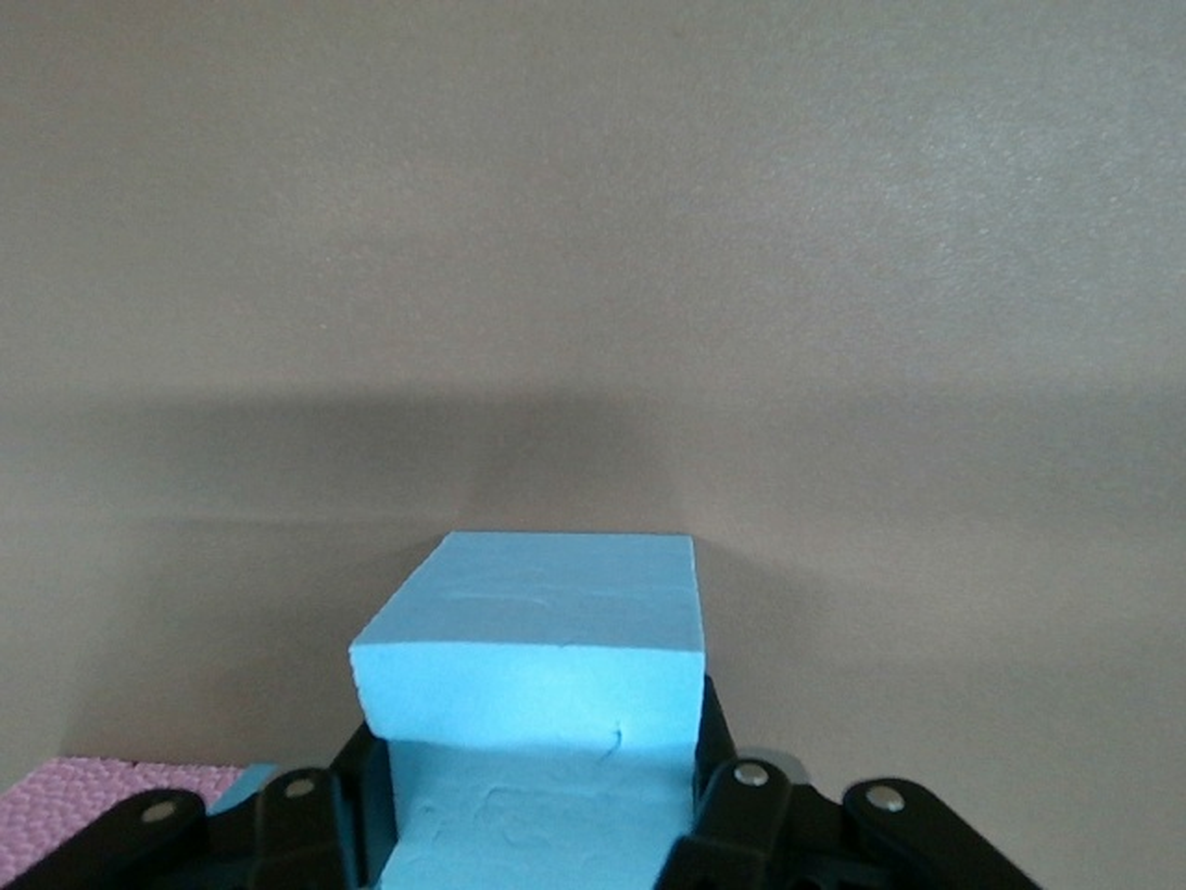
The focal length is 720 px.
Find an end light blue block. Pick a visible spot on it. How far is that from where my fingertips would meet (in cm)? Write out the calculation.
Where the fingertips would meet: at (550, 709), depth ≈ 16.4 cm
End light blue block: at (529, 675), depth ≈ 12.0 cm
Forward = object depth - fingertip depth = 12.0 - 16.4 = -4.4 cm
Right of the fingertips ≈ -0.1 cm
Down from the fingertips ≈ -2.2 cm
Distance = √(forward² + right² + down²) = √((-4.4)² + (-0.1)² + (-2.2)²) = 4.9 cm
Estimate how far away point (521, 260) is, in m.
0.167
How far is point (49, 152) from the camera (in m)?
0.174
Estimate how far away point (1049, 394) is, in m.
0.161
